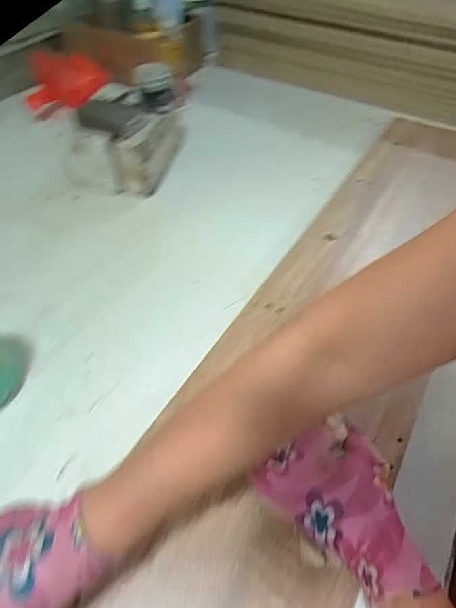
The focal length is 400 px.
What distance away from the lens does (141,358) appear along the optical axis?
0.516 meters

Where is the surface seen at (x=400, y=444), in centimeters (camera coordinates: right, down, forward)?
(17.6, 14.4, 40.8)

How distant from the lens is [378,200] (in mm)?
695

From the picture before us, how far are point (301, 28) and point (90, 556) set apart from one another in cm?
117.3

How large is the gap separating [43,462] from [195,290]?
29.5 centimetres

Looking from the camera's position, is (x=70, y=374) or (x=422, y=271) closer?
(x=422, y=271)

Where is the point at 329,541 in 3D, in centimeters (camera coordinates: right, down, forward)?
(8.2, 19.1, 32.1)

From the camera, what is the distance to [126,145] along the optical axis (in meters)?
0.681

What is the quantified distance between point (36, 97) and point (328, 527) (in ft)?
3.600

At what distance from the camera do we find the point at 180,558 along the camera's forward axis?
0.336 m

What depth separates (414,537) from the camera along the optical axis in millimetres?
391

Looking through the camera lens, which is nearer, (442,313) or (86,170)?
(442,313)

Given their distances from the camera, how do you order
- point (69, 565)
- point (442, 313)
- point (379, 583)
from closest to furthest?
1. point (442, 313)
2. point (69, 565)
3. point (379, 583)

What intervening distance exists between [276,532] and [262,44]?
119.4 cm

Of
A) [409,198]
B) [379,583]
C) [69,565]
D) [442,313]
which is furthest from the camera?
[409,198]

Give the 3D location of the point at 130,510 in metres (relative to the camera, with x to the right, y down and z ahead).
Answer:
(-0.064, 0.134, 0.259)

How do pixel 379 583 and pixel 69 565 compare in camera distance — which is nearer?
pixel 69 565

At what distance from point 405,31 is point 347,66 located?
0.490ft

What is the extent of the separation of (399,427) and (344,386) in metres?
0.192

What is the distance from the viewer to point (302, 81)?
1.150 metres

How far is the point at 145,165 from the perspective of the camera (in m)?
0.714

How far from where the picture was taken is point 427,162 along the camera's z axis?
77.1cm

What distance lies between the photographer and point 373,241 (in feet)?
2.035
